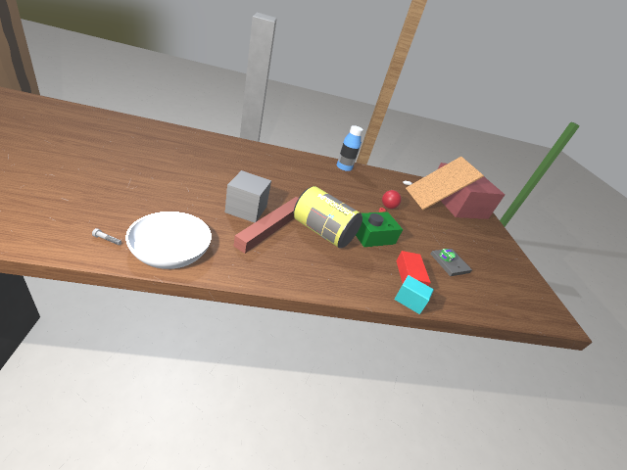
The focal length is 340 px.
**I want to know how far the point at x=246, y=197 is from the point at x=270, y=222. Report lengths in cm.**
Roughly 6.2 cm

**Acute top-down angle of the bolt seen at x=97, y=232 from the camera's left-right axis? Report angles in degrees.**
Roughly 19 deg

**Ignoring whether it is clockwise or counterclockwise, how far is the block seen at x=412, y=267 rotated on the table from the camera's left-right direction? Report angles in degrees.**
Roughly 90 deg

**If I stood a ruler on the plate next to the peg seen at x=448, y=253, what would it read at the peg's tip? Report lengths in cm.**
Roughly 1.1 cm

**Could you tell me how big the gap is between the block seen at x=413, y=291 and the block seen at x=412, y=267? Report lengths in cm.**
Roughly 0.5 cm

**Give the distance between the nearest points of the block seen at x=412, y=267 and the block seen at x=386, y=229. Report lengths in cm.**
Roughly 4.4 cm

